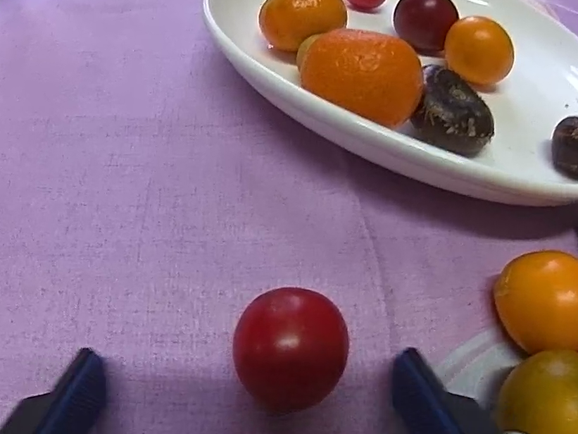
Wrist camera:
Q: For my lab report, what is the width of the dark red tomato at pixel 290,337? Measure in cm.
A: 3.1 cm
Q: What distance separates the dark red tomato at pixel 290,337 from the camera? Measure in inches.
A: 4.0 in
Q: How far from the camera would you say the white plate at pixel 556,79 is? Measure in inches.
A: 8.5 in
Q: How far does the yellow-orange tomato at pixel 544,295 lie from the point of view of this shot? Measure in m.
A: 0.107 m
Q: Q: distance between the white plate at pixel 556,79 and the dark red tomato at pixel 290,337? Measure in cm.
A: 25.8 cm
